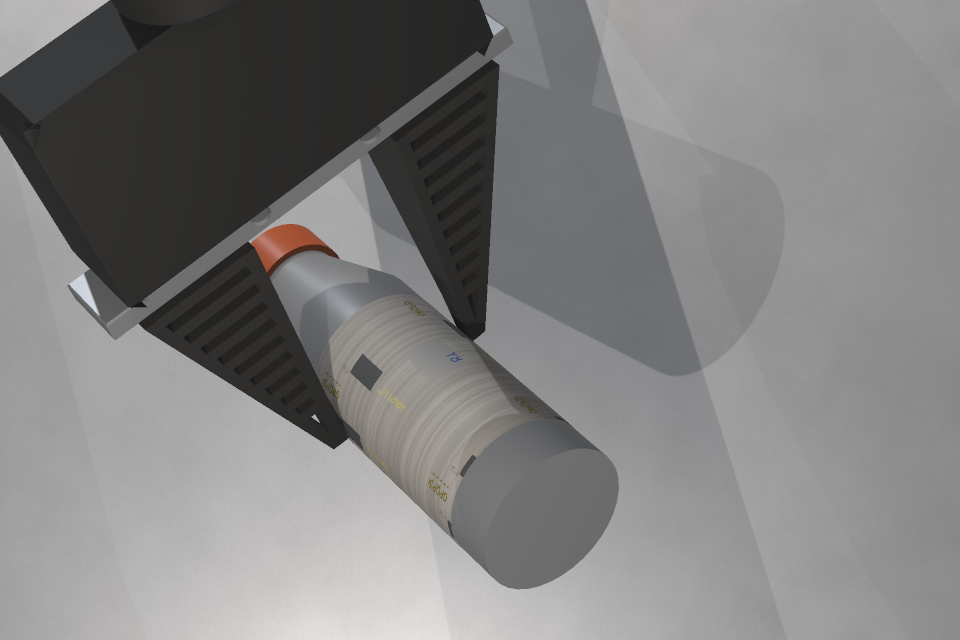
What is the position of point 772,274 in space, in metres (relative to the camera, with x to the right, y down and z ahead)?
(0.109, -0.017, 0.848)

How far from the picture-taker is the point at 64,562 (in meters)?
0.834

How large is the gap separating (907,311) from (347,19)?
14.71 inches

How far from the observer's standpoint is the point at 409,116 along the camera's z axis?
0.564 metres

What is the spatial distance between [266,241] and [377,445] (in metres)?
0.086

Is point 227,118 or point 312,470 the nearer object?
point 227,118

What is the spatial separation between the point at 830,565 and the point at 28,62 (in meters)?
0.420

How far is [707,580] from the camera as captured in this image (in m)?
0.831

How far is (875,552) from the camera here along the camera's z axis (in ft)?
2.731

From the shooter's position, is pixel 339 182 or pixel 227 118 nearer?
pixel 227 118

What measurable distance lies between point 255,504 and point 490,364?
0.834ft

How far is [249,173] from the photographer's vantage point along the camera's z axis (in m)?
0.537

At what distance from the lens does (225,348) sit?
56.6cm

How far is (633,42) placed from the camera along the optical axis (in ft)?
2.826

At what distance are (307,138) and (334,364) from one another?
9.3 cm

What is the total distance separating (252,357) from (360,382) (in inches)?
1.57

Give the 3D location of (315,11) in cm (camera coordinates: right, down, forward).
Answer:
(-3.8, -7.1, 52.4)

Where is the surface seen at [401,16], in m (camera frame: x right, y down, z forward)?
(-0.019, -0.072, 0.540)

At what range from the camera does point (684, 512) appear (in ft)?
2.740

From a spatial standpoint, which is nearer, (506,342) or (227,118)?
(227,118)

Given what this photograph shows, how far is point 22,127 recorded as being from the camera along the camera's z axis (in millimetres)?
503
